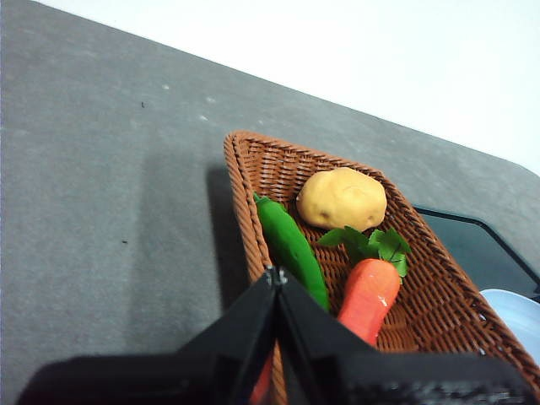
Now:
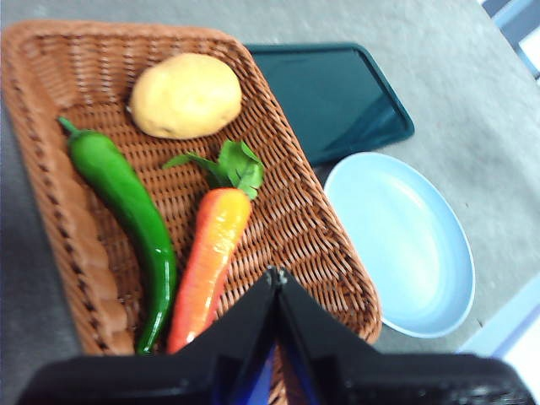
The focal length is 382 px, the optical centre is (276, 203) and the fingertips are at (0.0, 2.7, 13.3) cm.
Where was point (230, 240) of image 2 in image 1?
[382, 297]
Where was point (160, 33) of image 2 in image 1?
[326, 157]
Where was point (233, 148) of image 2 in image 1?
[380, 236]
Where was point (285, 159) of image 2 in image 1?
[430, 257]
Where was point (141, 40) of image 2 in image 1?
[312, 159]
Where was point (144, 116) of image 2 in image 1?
[311, 199]
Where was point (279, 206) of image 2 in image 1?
[425, 301]
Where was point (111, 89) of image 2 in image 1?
[282, 191]
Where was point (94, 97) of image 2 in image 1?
[268, 194]
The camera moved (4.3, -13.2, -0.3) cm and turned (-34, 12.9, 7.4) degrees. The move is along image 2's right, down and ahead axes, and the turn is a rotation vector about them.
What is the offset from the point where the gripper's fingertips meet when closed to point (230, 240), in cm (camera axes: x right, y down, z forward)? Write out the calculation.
Match in image 1: (382, 297)
Lens distortion: small
With the camera's turn undone = (382, 297) rotated by (34, -12.9, -7.4) degrees = (290, 54)
Parallax in y = 54 - 240 = -186 px
Pixels from centre = 54 - 203 = -149 px
Depth = (focal length * move down - pixels from centre * move ahead) / parallax = (382 * (-13.2) - (-149) * (-0.3)) / (-186) = (-5042.4 - 44.7) / (-186) = -5087.1 / (-186) = 27.4 cm
Right of the camera = (x - centre x) * depth / focal length = (230 - 276) * 27.4 / 382 = -3.3 cm
Down from the camera = (y - centre y) * depth / focal length = (240 - 203) * 27.4 / 382 = 2.7 cm
From the fingertips = (right, down, depth) - fingertips = (-3.3, 2.7, 27.4) - (0.0, 2.7, 13.3) = (-3.3, 0.0, 14.1) cm
Is that point where the fingertips would close? no
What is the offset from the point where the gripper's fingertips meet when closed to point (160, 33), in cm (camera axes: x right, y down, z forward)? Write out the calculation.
Match in image 1: (326, 157)
Lens distortion: small
With the camera's turn undone = (326, 157) rotated by (34, -12.9, -7.4) degrees = (212, -130)
Parallax in y = -130 - 33 = -163 px
Pixels from centre = -130 - 203 = -333 px
Depth = (focal length * move down - pixels from centre * move ahead) / parallax = (382 * (-13.2) - (-333) * (-0.3)) / (-163) = (-5042.4 - 99.9) / (-163) = -5142.3 / (-163) = 31.5 cm
Right of the camera = (x - centre x) * depth / focal length = (160 - 276) * 31.5 / 382 = -9.6 cm
Down from the camera = (y - centre y) * depth / focal length = (33 - 203) * 31.5 / 382 = -14.0 cm
From the fingertips = (right, down, depth) - fingertips = (-9.6, -14.0, 31.5) - (0.0, 2.7, 13.3) = (-9.6, -16.7, 18.2) cm
Is that point where the fingertips would close? no
